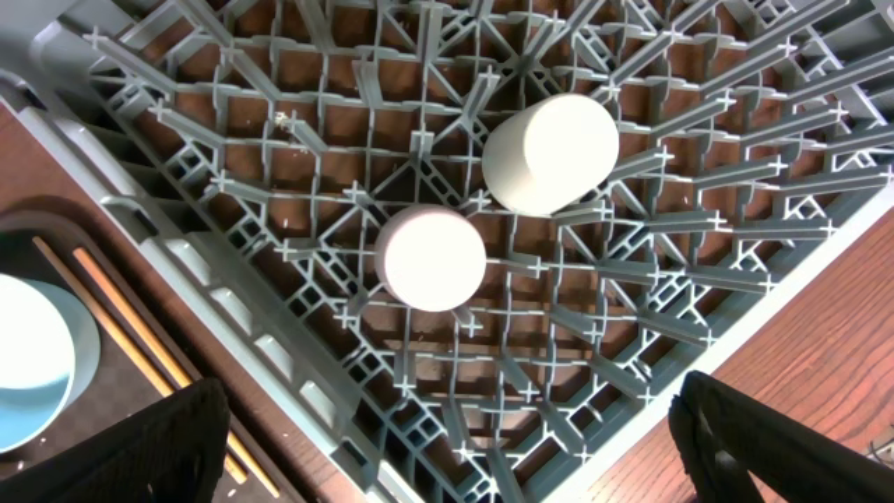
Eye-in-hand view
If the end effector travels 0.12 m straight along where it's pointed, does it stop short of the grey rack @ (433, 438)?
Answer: yes
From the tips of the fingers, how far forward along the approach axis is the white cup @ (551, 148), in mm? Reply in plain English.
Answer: Projected onto the approach axis, the distance from the fingertips to the white cup @ (551, 148) comes to 187 mm.
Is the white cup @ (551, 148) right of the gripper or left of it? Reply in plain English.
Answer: To reach the white cup @ (551, 148), the hand has to go right.
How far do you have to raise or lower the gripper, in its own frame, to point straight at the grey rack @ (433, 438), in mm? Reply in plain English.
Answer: The up/down offset of the grey rack @ (433, 438) from the tool axis, in the end effector's frame, is 207 mm down.
